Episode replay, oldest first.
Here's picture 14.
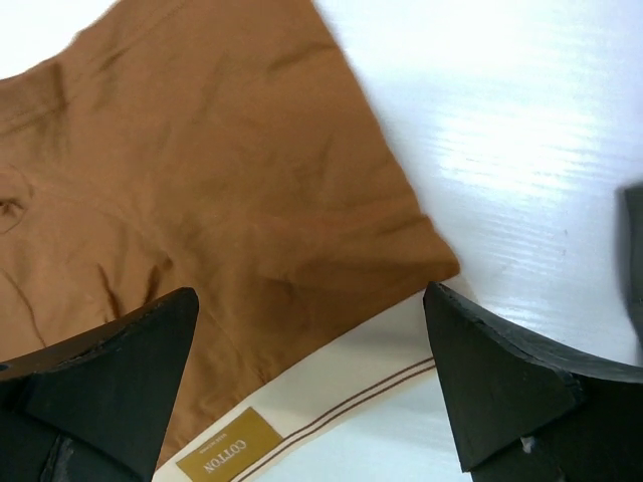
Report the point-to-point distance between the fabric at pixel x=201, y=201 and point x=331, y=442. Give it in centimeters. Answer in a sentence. The fabric at pixel x=201, y=201 and point x=331, y=442 are 12.7 cm apart.
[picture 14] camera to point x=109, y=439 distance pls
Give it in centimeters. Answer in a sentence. The range from the camera to point x=109, y=439 is 8.9 cm.
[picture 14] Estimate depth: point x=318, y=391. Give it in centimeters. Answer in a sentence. Seen from the camera, point x=318, y=391 lies at a depth of 18.2 cm.
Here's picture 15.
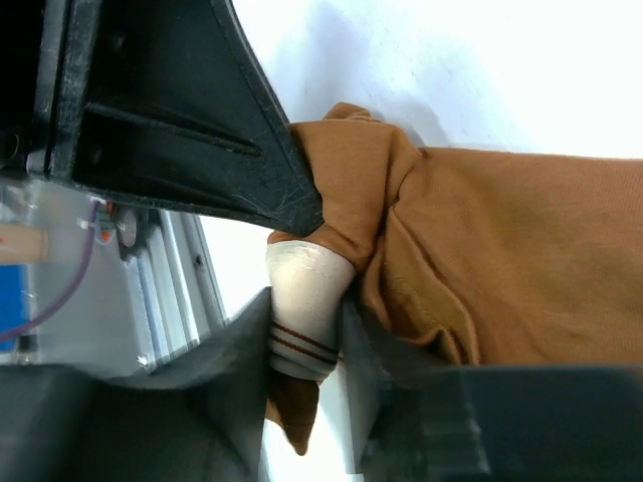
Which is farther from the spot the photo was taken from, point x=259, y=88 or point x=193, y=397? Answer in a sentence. Of point x=259, y=88 and point x=193, y=397, the one with the larger depth is point x=259, y=88.
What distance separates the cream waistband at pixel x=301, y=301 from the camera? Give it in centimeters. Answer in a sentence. Relative to the camera, the cream waistband at pixel x=301, y=301 sits at a depth of 12.4 cm.
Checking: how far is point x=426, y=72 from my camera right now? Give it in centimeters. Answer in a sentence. The z-distance from the camera to point x=426, y=72 is 13.0 cm.
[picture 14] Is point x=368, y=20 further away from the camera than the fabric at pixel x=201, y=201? no
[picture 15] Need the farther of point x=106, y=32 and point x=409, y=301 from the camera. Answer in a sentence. Looking at point x=106, y=32 and point x=409, y=301, the one further back is point x=409, y=301.
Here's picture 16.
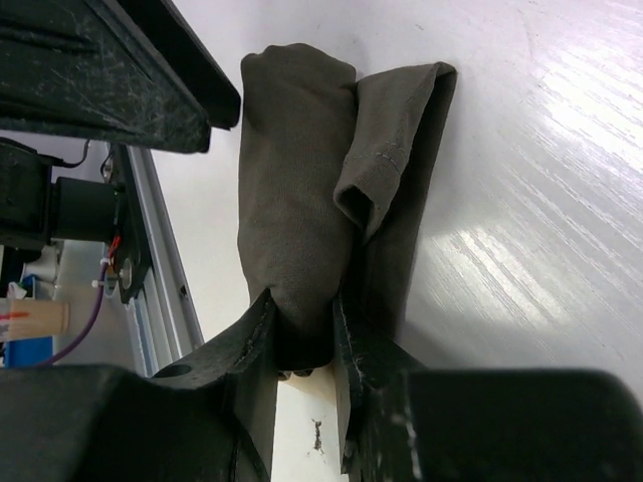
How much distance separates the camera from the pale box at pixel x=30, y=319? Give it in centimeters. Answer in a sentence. Relative to the camera, the pale box at pixel x=30, y=319 sits at a depth of 62.8 cm.
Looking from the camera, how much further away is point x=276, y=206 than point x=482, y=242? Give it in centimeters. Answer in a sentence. The range offset of point x=276, y=206 beyond point x=482, y=242 is 2.1 cm.
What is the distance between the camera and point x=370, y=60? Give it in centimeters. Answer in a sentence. The range from the camera to point x=370, y=60 is 15.4 cm.
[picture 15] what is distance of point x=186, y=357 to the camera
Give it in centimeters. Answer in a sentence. The depth of point x=186, y=357 is 8.2 cm.
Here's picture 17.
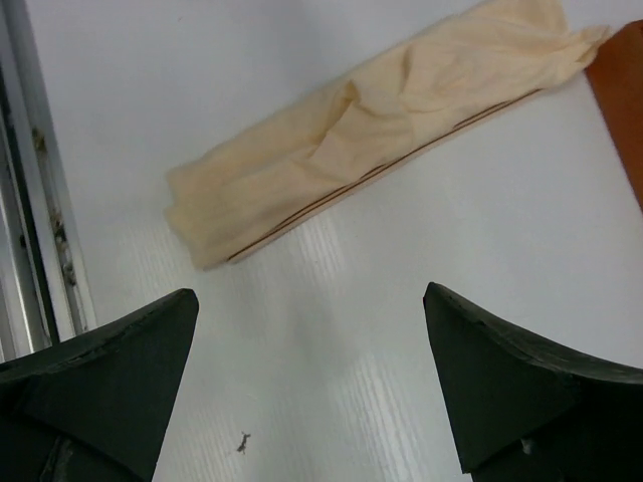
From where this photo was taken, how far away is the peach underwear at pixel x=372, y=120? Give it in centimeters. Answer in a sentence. Measured from the camera, the peach underwear at pixel x=372, y=120 is 28.7 cm away.
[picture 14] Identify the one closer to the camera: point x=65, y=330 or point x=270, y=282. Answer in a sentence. Measured from the camera, the closer of point x=65, y=330 and point x=270, y=282 is point x=270, y=282.
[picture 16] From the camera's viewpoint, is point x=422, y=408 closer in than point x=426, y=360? yes
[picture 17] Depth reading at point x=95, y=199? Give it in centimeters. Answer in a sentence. Seen from the camera, point x=95, y=199 lies at a depth of 28.0 cm.
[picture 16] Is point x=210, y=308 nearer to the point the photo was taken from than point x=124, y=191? yes
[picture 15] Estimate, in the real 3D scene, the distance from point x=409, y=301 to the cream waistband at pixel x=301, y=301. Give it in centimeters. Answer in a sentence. Measured in 3D, the distance from point x=409, y=301 to the cream waistband at pixel x=301, y=301 is 3.4 cm.
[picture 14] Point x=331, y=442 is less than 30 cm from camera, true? yes
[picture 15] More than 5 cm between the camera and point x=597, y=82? yes
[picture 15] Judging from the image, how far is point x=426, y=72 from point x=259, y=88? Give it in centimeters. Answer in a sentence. Between point x=426, y=72 and point x=259, y=88, the distance is 5.7 cm.
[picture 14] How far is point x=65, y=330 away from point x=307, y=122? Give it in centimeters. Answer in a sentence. The 3D distance between point x=65, y=330 and point x=307, y=122 comes to 16.6 cm.
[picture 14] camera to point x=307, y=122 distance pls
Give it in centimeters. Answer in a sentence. From where the picture was taken, point x=307, y=122 is about 15.7 cm away.
